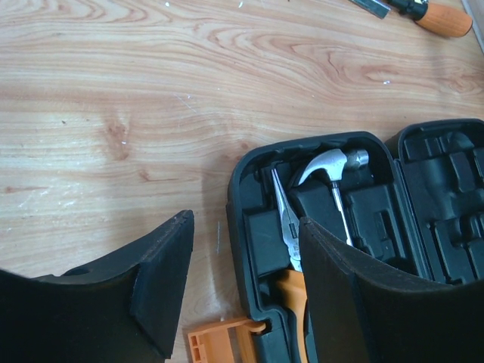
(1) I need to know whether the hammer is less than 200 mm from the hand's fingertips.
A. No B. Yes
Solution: B
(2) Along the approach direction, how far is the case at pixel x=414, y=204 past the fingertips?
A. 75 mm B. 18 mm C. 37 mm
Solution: A
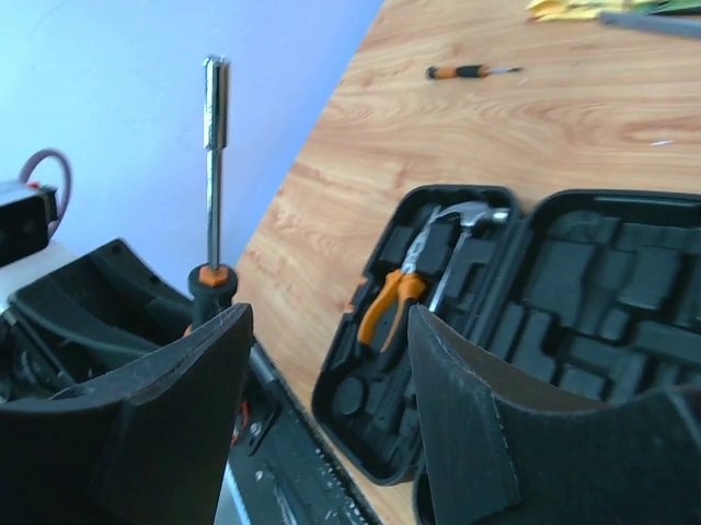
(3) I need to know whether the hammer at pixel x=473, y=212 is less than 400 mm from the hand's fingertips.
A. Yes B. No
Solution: A
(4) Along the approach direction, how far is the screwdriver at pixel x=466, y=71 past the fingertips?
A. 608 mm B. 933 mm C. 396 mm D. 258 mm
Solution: C
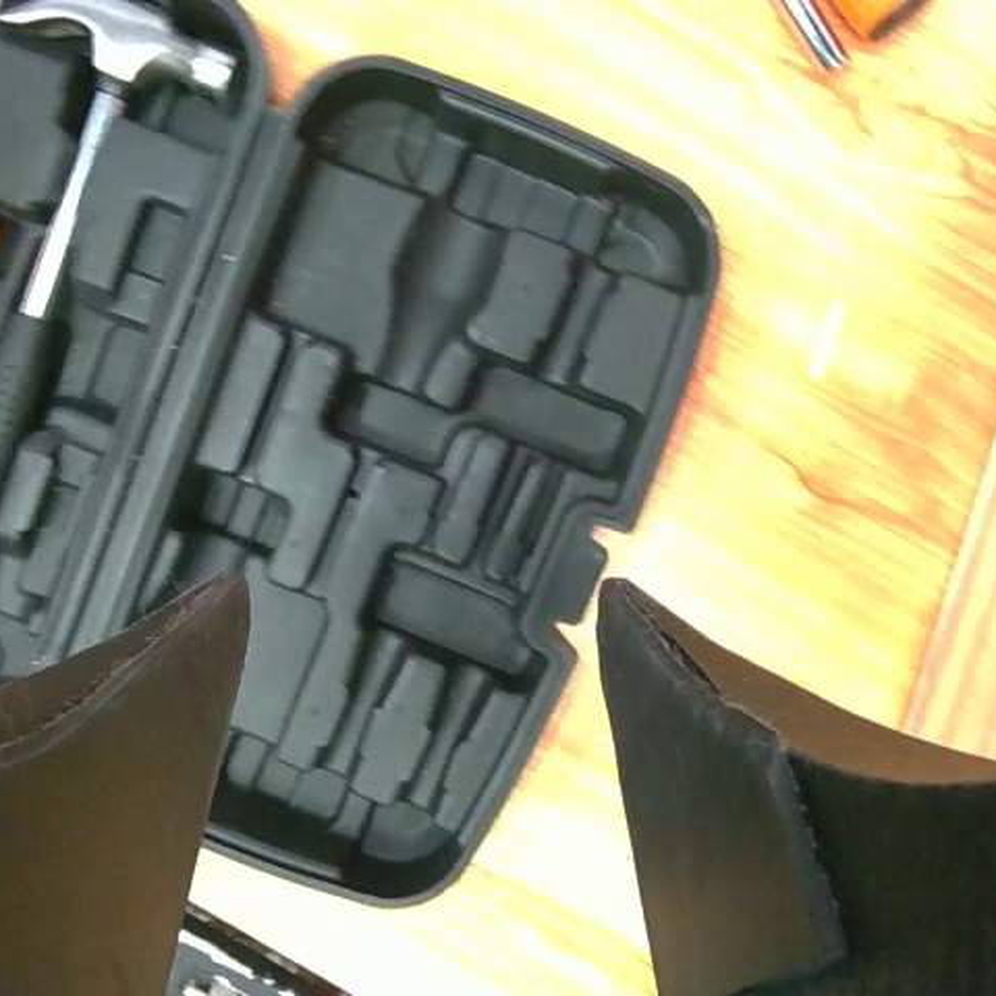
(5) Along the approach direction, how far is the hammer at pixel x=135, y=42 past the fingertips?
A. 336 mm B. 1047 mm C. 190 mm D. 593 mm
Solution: C
